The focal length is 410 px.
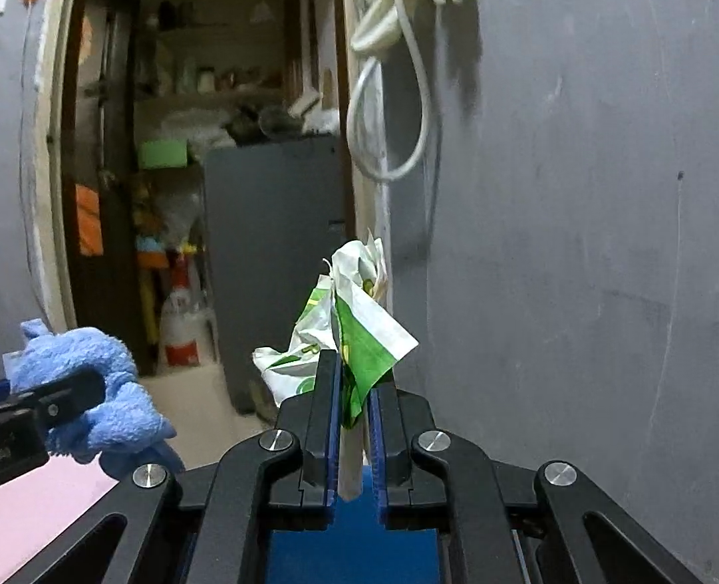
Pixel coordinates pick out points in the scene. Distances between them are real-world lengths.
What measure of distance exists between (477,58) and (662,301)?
0.50m

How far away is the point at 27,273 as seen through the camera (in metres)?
0.64

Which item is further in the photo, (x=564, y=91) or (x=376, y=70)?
(x=376, y=70)

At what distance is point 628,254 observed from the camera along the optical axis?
0.40 metres

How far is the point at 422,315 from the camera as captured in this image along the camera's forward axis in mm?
933

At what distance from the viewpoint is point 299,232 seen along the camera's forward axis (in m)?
1.19

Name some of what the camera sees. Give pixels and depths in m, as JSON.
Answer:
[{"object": "crumpled green-and-white wrapper", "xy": [352, 336], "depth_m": 0.110}, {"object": "doorway", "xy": [219, 110], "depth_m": 1.796}]

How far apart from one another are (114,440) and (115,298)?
5.009ft

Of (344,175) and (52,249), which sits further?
(344,175)

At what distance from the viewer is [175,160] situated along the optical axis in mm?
1682

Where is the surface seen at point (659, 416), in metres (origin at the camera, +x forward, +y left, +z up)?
(0.366, -0.348, -0.153)

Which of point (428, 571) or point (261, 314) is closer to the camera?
point (428, 571)

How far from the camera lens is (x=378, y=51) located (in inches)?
26.63

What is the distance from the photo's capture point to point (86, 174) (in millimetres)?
1294

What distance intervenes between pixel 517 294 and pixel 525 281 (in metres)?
0.03

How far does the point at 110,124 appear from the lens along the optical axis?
1.30 metres

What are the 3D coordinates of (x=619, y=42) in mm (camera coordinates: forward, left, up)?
(336, -307, 278)

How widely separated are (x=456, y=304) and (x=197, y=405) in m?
0.99
